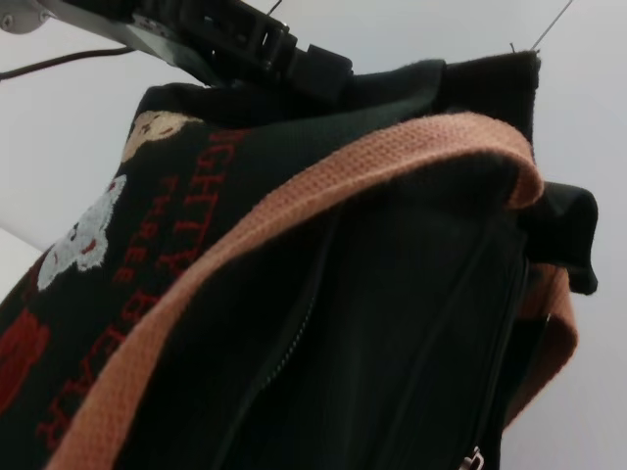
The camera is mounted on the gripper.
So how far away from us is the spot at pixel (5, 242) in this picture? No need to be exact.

Roughly 76 centimeters from the viewpoint.

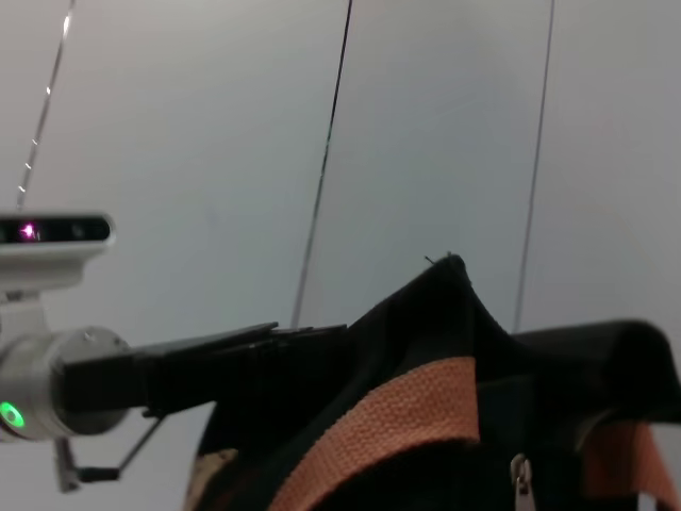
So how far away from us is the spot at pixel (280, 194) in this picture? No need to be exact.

Roughly 94 centimeters from the viewpoint.

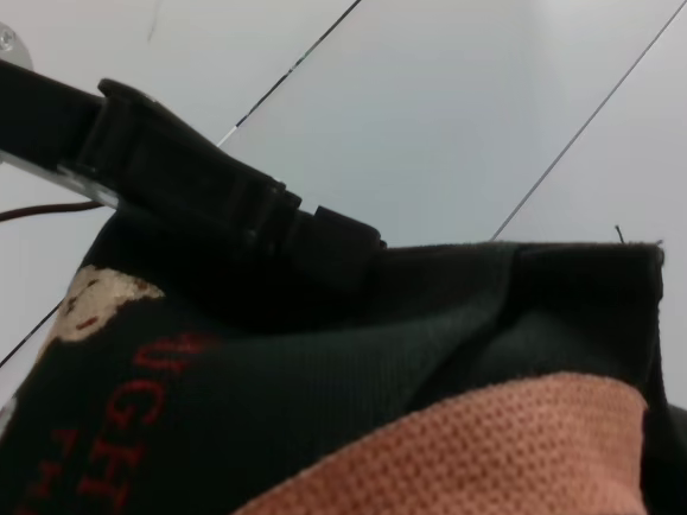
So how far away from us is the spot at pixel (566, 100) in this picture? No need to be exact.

Roughly 72 centimeters from the viewpoint.

